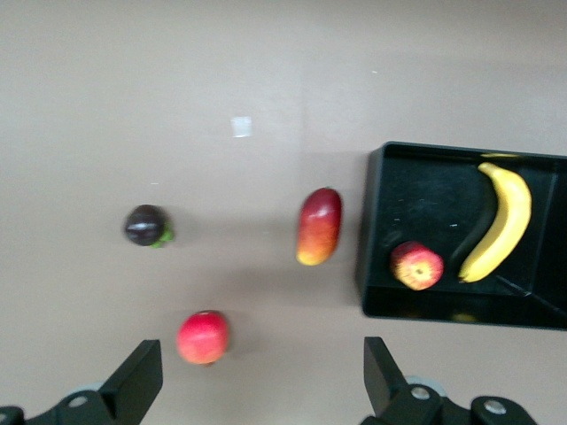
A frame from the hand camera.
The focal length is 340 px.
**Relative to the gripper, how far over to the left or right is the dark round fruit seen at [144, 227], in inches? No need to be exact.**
left 8 inches

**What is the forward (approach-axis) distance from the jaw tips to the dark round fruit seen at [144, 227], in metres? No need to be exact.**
0.33 metres

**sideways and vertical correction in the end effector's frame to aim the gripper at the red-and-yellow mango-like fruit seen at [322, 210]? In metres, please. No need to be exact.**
right 0.06 metres; up 0.04 metres

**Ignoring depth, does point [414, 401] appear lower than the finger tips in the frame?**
yes

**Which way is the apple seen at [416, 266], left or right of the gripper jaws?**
right

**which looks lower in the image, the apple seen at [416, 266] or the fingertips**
the fingertips

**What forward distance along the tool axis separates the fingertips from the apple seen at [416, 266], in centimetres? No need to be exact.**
33 centimetres

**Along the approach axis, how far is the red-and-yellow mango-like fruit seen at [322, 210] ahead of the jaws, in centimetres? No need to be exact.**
33 centimetres

